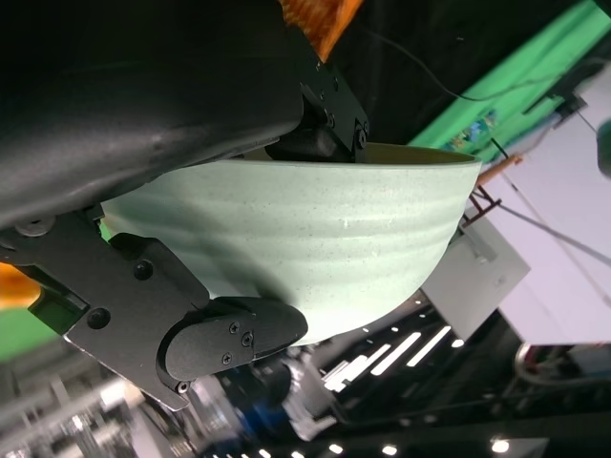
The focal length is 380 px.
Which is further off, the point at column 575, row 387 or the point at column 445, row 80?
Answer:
Of the point at column 575, row 387 and the point at column 445, row 80, the more remote from the camera is the point at column 575, row 387.
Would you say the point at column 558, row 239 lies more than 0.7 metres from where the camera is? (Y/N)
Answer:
Y
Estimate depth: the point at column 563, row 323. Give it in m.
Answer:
From where the picture was taken, the point at column 563, row 323 is about 1.4 metres away.
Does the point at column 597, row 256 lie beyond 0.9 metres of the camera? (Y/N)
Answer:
Y
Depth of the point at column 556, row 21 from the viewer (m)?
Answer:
Seen from the camera, the point at column 556, row 21 lies at a depth of 0.6 metres.
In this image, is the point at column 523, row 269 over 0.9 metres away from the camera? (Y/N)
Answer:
Y
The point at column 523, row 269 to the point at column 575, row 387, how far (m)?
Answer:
The distance separating the point at column 523, row 269 and the point at column 575, row 387 is roughly 1.8 metres.
